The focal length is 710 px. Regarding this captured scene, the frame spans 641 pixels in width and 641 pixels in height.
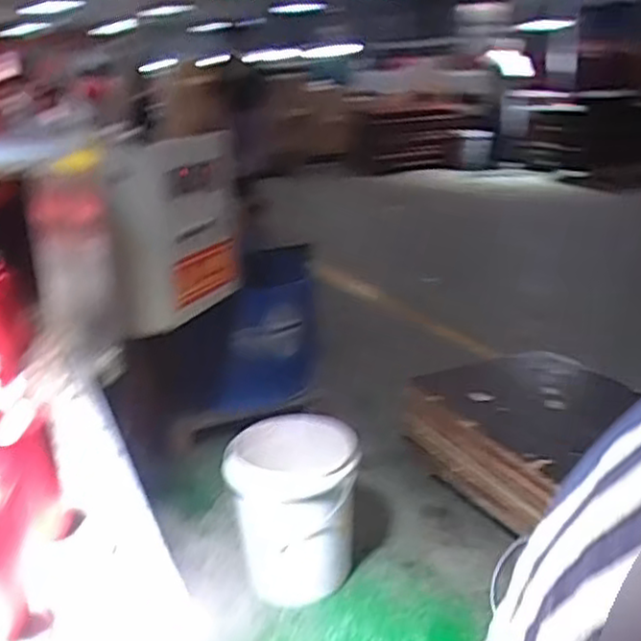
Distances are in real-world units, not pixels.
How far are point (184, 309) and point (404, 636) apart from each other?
111.6cm

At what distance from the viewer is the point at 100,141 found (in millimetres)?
1685

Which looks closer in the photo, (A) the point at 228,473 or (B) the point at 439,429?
(A) the point at 228,473

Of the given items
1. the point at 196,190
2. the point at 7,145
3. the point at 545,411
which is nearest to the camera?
the point at 7,145

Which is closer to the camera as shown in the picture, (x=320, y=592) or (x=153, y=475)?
(x=320, y=592)

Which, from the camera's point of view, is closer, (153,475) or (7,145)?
(7,145)

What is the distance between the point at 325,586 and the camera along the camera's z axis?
1813 mm

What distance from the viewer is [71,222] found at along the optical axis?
5.694 ft

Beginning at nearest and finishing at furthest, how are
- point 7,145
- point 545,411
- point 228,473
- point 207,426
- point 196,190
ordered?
point 7,145, point 228,473, point 196,190, point 545,411, point 207,426

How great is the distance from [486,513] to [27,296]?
138.9 centimetres

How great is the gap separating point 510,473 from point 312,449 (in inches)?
22.20

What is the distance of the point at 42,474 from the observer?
0.89 metres

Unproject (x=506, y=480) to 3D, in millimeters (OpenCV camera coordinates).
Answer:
(512, 441, 1969)

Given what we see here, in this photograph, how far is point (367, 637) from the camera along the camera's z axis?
164.5 cm

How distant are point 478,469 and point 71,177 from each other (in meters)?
1.38

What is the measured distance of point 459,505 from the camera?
2139mm

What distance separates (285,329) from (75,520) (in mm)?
1856

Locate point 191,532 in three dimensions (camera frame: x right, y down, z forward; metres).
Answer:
(-0.378, 0.620, 2.099)

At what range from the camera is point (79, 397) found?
4.264 ft

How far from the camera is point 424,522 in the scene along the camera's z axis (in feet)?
6.78

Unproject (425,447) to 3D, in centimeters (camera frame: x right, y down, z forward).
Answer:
(33.3, 40.3, 226.6)

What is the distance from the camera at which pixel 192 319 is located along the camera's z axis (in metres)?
2.26

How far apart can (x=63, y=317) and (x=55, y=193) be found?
1.081 ft
